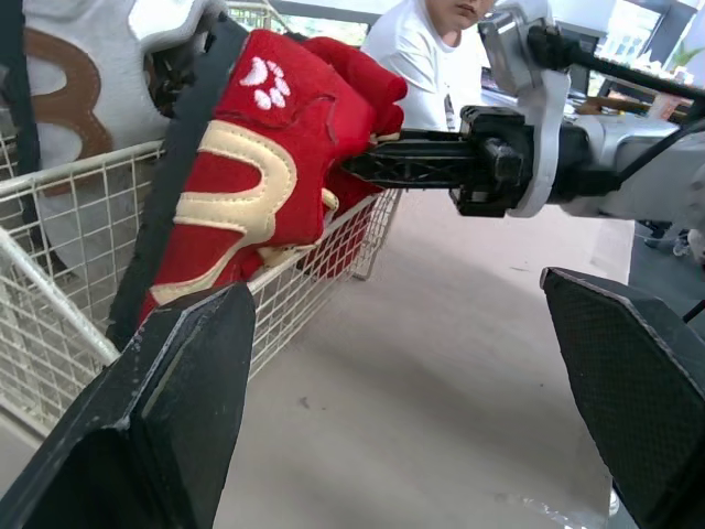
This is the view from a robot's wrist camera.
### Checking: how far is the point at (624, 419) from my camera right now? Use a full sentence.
The picture puts the point at (624, 419) at a depth of 2.8 inches.

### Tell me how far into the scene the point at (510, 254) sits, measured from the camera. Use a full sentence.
The point at (510, 254) has a depth from the camera of 17.6 inches.

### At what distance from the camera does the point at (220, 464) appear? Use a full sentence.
The camera sees the point at (220, 464) at a depth of 2.9 inches.

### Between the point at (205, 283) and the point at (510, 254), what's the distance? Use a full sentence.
The estimated distance from the point at (510, 254) to the point at (205, 283) is 14.1 inches.

